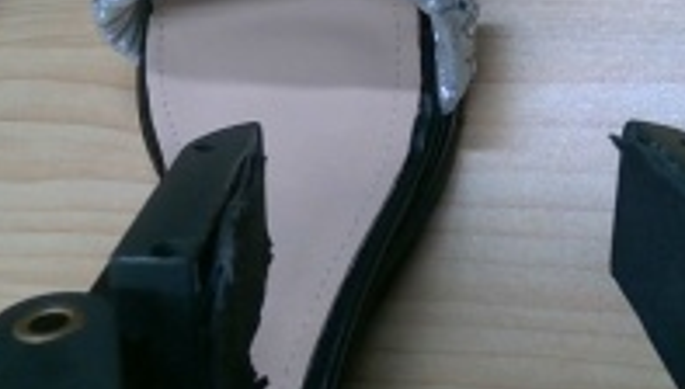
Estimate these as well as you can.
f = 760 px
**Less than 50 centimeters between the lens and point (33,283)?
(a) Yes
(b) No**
(a) Yes

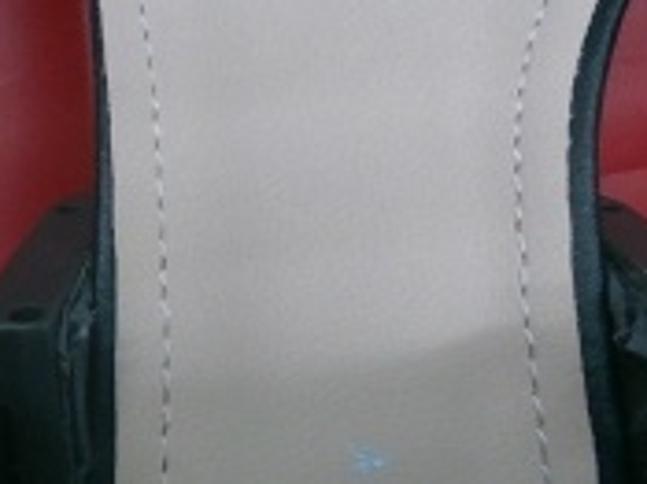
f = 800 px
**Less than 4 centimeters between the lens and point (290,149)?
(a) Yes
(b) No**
(b) No

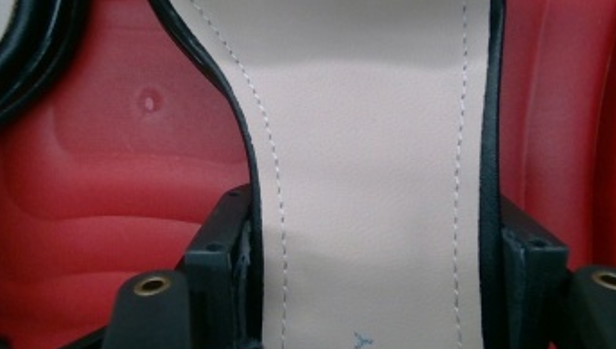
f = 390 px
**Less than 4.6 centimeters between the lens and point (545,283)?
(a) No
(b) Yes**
(a) No

